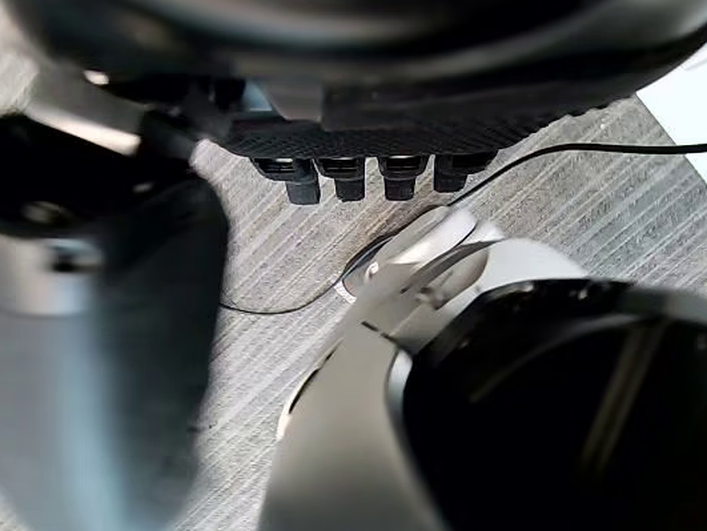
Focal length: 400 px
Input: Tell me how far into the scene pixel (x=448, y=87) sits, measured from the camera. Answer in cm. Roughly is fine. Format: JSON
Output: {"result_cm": 5}
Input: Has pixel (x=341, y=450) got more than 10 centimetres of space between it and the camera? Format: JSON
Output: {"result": false}
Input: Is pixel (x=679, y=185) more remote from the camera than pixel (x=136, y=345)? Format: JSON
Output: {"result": true}
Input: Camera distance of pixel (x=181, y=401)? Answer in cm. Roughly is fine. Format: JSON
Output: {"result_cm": 8}
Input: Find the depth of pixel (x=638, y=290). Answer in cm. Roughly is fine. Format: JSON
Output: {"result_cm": 9}
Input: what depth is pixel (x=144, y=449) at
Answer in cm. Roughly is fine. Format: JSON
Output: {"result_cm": 8}
